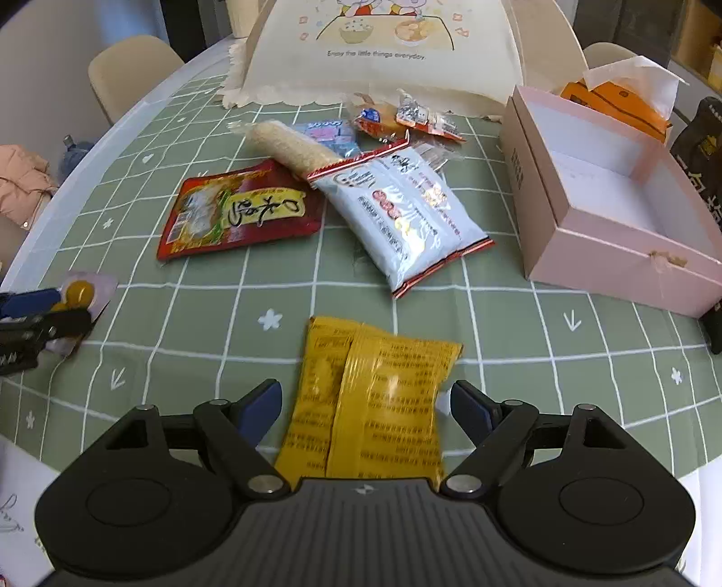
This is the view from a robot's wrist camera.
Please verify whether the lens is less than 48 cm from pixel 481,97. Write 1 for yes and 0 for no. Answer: 1
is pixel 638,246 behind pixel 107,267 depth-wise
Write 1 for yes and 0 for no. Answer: 0
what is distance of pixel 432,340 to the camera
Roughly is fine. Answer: About 18 cm.
